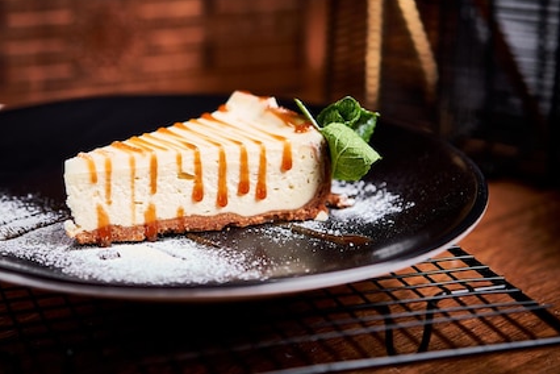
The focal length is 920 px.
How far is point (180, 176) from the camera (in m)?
0.62
